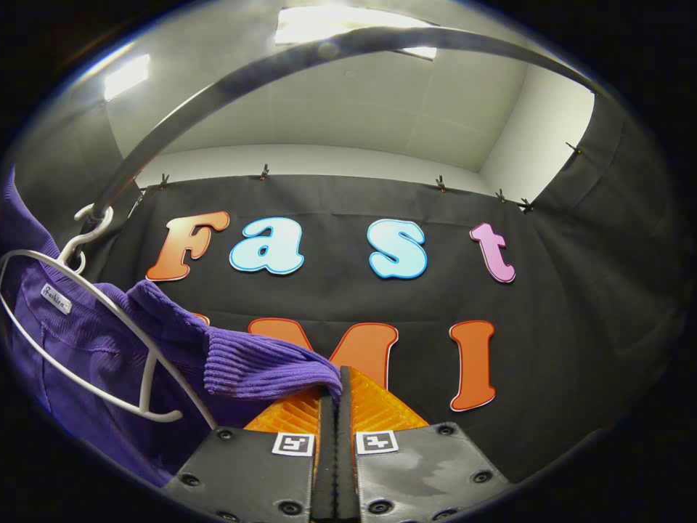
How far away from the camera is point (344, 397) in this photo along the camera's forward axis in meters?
0.095

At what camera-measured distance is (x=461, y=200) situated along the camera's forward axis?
664 mm

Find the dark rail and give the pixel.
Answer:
[213,94]

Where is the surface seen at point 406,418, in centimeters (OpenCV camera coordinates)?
(2.7, 7.7, 7.7)

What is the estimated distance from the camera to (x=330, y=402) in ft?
0.298

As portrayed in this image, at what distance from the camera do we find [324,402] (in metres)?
0.090

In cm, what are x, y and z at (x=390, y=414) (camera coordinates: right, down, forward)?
(2.1, 7.7, 8.1)

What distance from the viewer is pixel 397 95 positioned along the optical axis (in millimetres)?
1118

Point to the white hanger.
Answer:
(104, 305)

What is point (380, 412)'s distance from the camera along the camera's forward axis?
84mm

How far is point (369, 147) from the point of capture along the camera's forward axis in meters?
1.455

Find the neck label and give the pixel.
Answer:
[56, 298]

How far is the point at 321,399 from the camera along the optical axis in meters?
0.094
